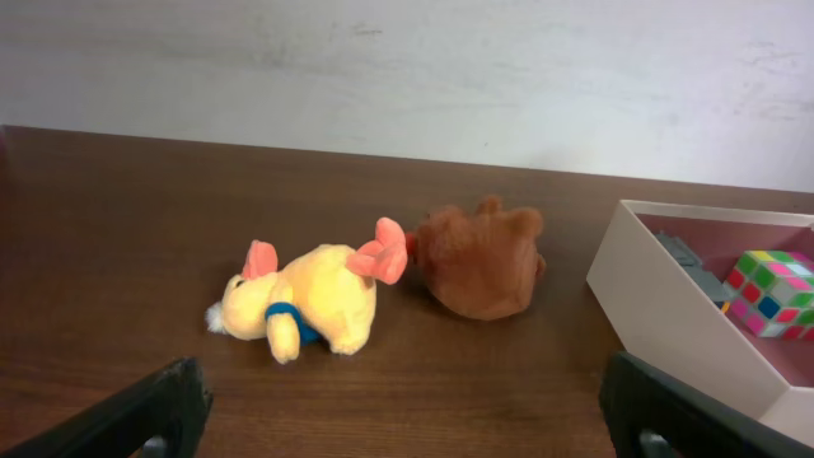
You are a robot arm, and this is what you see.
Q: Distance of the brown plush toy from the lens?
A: Approx. 32.8 cm
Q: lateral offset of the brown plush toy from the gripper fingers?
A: Right: 5.1 cm
